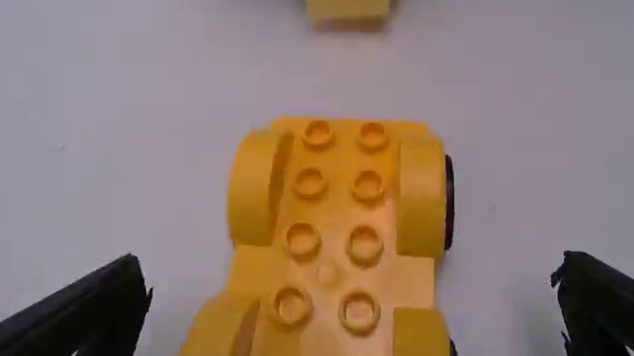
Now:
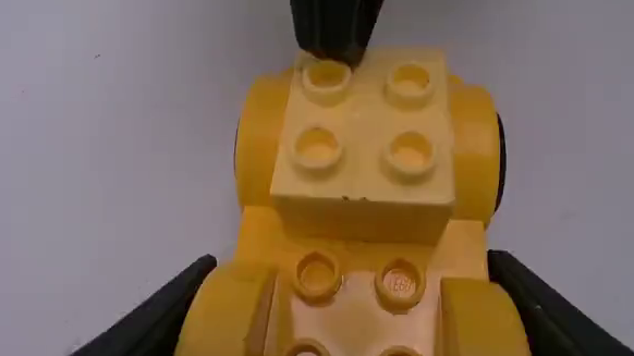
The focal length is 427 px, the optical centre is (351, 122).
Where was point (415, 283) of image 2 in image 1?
[372, 312]
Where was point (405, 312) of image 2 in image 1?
[363, 337]
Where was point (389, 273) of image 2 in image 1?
[351, 303]
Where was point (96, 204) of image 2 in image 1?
hidden
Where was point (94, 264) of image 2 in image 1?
hidden
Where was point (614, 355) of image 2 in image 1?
on the gripper
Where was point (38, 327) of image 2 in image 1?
out of view
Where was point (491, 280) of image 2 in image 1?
on the gripper
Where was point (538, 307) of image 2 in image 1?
on the gripper
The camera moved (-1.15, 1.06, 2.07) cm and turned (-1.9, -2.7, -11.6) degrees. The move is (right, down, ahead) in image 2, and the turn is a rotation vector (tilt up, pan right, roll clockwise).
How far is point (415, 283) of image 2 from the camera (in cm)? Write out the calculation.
Same point in image 1: (372, 312)
Lens distortion: small
Without the rotation = (372, 312) rotated by (1.9, 2.7, 11.6) degrees = (355, 298)
Parallax in x = 355 - 415 = -60 px
Pixels from centre = 355 - 351 = 4 px
Depth = (focal length × move right - pixels from centre × move ahead) / parallax = (427 × (-1.15) - 4 × 2.07) / (-60) = (-491.05 - 8.28) / (-60) = -499.33 / (-60) = 8.3 cm
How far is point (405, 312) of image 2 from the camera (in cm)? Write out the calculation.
Same point in image 1: (363, 337)
Lens distortion: small
Without the rotation = (363, 337) rotated by (1.9, 2.7, 11.6) degrees = (341, 320)
Parallax in x = 341 - 405 = -64 px
Pixels from centre = 341 - 351 = -10 px
Depth = (focal length × move right - pixels from centre × move ahead) / parallax = (427 × (-1.15) - (-10) × 2.07) / (-64) = (-491.05 - (-20.7)) / (-64) = -470.35 / (-64) = 7.3 cm
